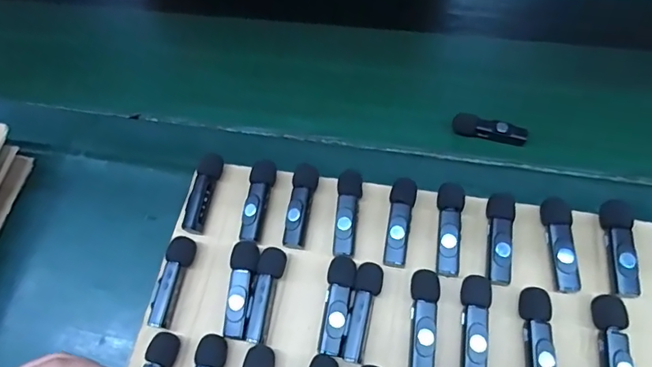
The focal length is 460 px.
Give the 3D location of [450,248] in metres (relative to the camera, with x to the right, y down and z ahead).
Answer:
(0.085, 0.045, 0.317)

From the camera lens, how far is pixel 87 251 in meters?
0.419

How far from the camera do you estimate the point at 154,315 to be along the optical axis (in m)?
0.317

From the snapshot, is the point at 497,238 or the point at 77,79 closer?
the point at 497,238

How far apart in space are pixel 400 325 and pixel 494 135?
0.201 m

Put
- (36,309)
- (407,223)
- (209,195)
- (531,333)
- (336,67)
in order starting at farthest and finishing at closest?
(336,67)
(36,309)
(209,195)
(407,223)
(531,333)

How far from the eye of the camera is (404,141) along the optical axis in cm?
44.1

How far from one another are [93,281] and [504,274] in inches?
13.60

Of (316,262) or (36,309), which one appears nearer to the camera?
(316,262)

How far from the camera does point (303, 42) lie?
57.1cm

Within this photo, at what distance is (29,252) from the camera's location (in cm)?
41.8

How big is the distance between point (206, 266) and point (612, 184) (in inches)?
13.60

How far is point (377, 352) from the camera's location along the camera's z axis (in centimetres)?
31.0

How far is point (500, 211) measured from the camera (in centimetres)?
32.8

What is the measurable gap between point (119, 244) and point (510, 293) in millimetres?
332

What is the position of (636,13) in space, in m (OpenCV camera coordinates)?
(0.348, -0.191, 0.520)

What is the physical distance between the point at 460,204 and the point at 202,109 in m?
0.301

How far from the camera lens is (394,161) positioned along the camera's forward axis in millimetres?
431

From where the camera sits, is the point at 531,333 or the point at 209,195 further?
the point at 209,195

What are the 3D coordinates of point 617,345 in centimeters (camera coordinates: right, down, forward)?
(17.7, 9.9, 28.2)

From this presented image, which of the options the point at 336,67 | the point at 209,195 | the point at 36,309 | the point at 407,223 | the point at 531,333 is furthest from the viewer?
the point at 336,67

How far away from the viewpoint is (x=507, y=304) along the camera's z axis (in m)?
0.313
